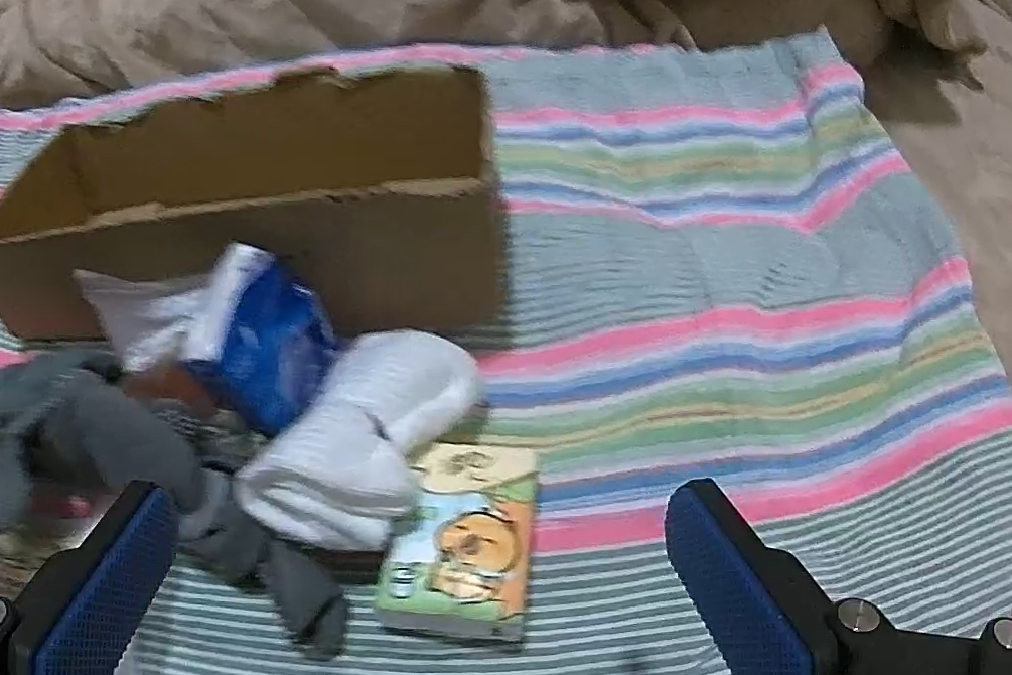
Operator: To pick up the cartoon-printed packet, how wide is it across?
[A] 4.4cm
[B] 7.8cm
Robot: A
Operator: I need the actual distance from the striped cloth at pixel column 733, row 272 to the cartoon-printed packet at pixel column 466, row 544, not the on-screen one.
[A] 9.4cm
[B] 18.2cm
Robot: B
